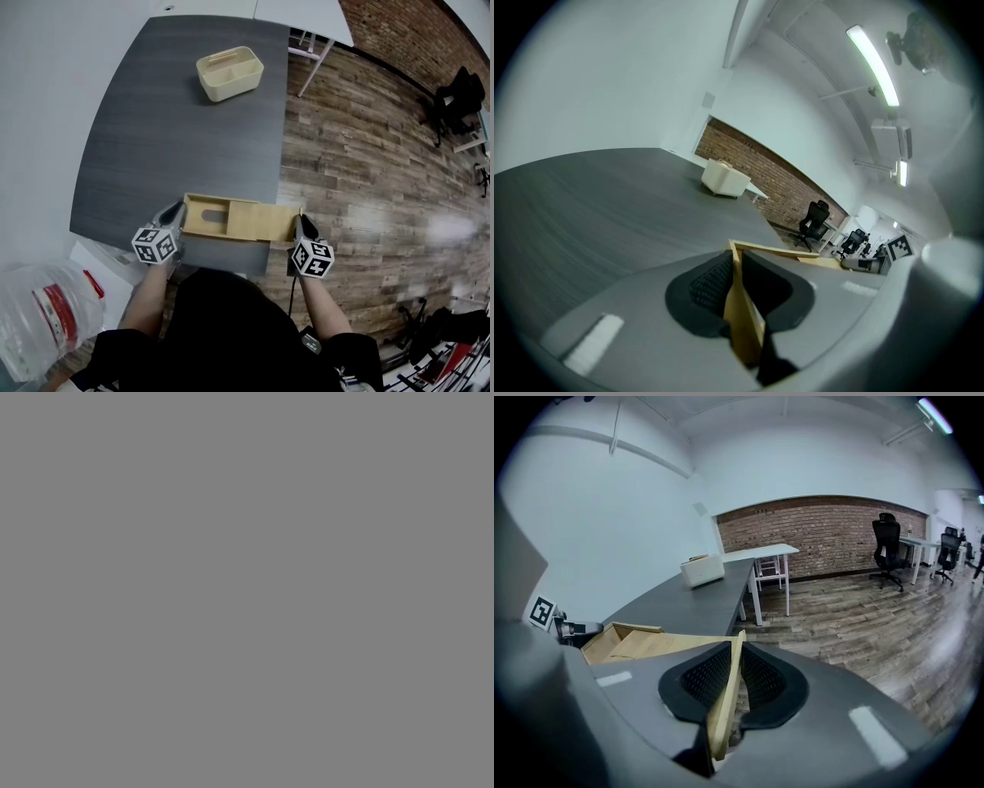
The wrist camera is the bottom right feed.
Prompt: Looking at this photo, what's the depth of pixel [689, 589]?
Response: Along the camera's viewing axis, pixel [689, 589] is 56.9 centimetres out.

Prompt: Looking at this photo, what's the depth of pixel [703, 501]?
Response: Along the camera's viewing axis, pixel [703, 501] is 158.9 centimetres out.

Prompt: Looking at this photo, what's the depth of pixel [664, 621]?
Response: Along the camera's viewing axis, pixel [664, 621] is 33.3 centimetres out.

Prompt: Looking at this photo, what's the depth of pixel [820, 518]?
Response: Along the camera's viewing axis, pixel [820, 518] is 145.8 centimetres out.

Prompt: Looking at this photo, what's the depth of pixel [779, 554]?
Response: Along the camera's viewing axis, pixel [779, 554] is 97.3 centimetres out.

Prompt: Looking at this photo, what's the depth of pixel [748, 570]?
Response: Along the camera's viewing axis, pixel [748, 570] is 64.4 centimetres out.

